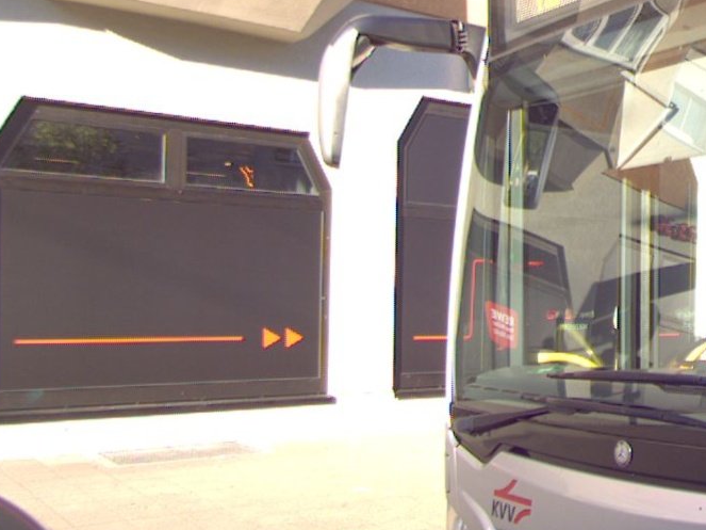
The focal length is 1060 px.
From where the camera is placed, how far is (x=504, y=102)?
4.01 m

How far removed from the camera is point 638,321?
4525 millimetres

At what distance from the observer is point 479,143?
13.2 ft

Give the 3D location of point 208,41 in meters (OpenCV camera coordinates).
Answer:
(-1.20, -1.87, 9.85)

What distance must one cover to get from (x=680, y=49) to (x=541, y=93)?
86cm

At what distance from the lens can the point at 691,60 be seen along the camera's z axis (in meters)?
3.27

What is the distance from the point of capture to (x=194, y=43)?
32.0ft

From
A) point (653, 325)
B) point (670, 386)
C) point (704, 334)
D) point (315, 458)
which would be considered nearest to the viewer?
point (670, 386)

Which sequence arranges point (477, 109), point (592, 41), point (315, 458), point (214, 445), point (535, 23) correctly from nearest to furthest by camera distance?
1. point (592, 41)
2. point (535, 23)
3. point (477, 109)
4. point (315, 458)
5. point (214, 445)

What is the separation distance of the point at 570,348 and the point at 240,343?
601 cm

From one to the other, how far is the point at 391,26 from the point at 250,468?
5.02 meters

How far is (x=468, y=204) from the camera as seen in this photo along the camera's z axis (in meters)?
4.08

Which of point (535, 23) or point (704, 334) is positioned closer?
point (704, 334)

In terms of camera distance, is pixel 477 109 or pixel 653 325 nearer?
pixel 477 109

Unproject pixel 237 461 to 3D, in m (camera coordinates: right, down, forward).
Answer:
(-0.86, 1.49, 8.74)

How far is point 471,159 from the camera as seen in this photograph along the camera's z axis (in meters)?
4.06

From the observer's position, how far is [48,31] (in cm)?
923

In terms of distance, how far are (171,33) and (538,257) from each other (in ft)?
20.5

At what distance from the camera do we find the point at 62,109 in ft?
30.7

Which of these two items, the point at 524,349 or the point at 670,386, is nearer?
the point at 670,386

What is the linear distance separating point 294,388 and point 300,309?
72cm

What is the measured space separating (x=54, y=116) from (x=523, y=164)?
594 centimetres

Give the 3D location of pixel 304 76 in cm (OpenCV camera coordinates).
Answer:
(-42, -169, 1026)
